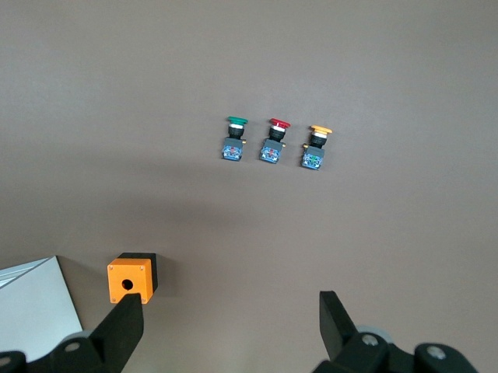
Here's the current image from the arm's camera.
**Question:** distance left right from fingers to the yellow button at x=315, y=148?
(1) right 13.2 cm
(2) left 13.2 cm
**Answer:** 1

**Question:** Determine if the end effector, advanced 84 cm along its pointing direction, would still be short of the yellow button at x=315, y=148.
(1) No
(2) Yes
**Answer:** 1

**Question:** Vertically, in the tool's frame, how far is it from the tool tip's line to the yellow button at x=315, y=148?
(1) up 8.7 cm
(2) down 8.7 cm
**Answer:** 1

